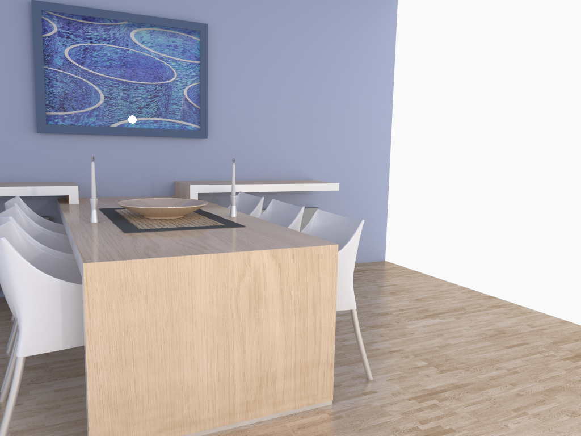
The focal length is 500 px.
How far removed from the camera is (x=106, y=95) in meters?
3.75

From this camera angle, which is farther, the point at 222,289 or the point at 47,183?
the point at 47,183

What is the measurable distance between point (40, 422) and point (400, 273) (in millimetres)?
3335

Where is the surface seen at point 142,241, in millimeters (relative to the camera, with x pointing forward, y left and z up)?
(2095, 615, -98)

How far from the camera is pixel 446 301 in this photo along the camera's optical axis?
3814 millimetres

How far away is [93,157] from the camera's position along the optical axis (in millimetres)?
2552

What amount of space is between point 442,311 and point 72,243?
251 centimetres

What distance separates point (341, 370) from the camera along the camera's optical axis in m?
2.56

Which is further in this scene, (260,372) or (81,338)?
(260,372)

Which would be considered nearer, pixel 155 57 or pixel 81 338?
pixel 81 338

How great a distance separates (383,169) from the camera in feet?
16.6

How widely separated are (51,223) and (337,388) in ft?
6.85

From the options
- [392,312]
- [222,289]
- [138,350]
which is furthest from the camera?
[392,312]

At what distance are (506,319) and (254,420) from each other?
212cm

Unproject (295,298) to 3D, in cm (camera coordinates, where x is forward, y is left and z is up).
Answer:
(207, -2, -33)

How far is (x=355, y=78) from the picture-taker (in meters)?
4.77

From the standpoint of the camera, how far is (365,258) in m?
5.10

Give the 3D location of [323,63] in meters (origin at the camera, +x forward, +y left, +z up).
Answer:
(4.60, -0.30, 1.41)

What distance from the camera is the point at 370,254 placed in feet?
16.8

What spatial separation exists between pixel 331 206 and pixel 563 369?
259 centimetres

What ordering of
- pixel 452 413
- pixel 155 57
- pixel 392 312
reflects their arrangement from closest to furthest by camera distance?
pixel 452 413, pixel 392 312, pixel 155 57

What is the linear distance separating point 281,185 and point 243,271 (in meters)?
2.16

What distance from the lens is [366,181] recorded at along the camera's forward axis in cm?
499
